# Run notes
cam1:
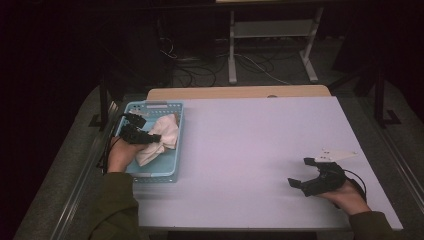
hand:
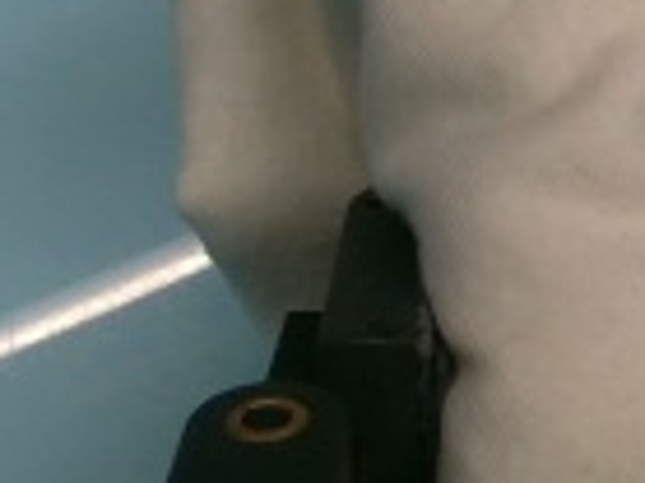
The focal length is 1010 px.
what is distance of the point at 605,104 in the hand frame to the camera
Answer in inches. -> 2.9 inches, roughly.
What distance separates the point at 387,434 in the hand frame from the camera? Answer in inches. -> About 3.0 inches.
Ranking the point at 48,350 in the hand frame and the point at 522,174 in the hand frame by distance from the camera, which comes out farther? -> The point at 48,350 in the hand frame is deeper.
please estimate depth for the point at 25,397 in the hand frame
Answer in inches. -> Its depth is about 6.7 inches.
